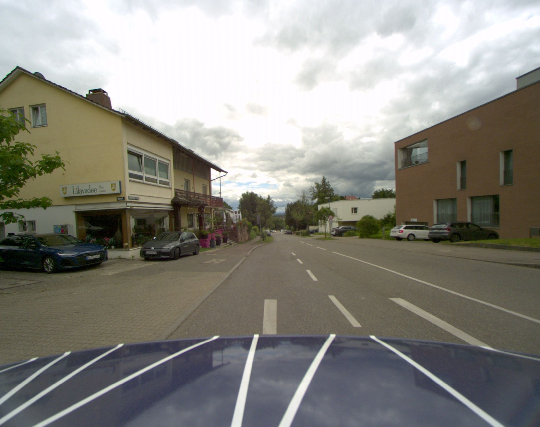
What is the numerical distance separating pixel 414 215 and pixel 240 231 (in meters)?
19.7

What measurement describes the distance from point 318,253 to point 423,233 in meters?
12.6

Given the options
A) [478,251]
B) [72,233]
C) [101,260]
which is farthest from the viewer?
[478,251]

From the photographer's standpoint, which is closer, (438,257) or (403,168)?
(438,257)

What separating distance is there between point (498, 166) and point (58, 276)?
2797cm

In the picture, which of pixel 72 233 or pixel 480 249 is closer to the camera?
pixel 72 233

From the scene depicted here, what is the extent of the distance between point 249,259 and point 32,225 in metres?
12.1

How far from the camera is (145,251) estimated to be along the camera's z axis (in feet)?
33.9

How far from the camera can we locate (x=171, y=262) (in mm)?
11315

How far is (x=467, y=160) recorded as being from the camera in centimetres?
2077

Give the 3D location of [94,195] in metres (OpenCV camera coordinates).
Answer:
(-8.73, -0.86, 10.72)

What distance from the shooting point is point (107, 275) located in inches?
316

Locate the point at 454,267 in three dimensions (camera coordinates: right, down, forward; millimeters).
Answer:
(6926, 2047, 8934)

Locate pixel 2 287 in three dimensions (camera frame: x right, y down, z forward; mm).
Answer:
(-7832, 2159, 6044)

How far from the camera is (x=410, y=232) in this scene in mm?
20647

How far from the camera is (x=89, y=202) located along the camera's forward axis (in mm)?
10953

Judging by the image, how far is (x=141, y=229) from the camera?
15.7m

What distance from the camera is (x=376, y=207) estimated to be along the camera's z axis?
51.0m

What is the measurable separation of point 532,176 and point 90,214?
2795 centimetres

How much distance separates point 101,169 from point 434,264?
15.7 m

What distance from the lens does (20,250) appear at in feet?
26.3

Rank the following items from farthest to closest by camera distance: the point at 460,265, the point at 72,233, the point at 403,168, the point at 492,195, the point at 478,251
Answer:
the point at 403,168, the point at 492,195, the point at 478,251, the point at 72,233, the point at 460,265

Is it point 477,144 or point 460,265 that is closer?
point 460,265
